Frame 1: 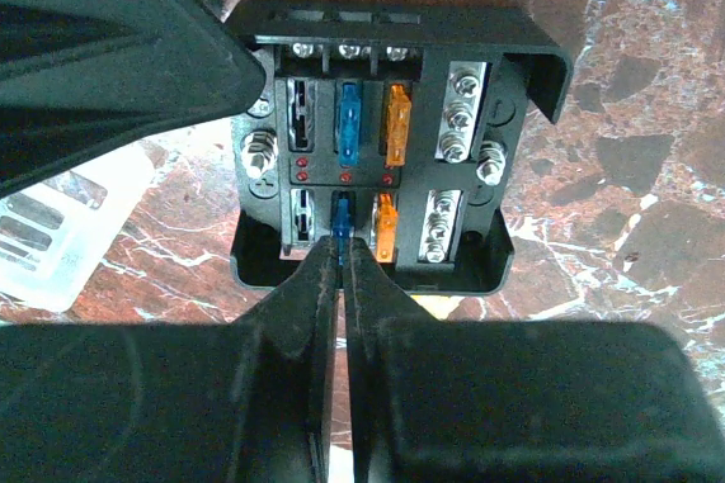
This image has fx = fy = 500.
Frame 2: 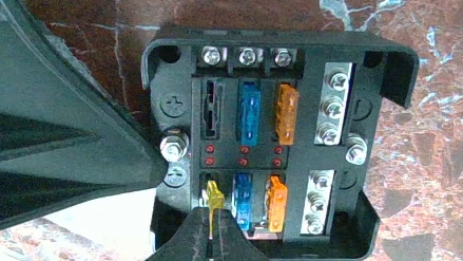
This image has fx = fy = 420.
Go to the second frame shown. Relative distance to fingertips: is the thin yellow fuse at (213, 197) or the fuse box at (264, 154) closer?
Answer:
The thin yellow fuse.
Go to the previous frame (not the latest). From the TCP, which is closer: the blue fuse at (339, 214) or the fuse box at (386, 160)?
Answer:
The blue fuse.
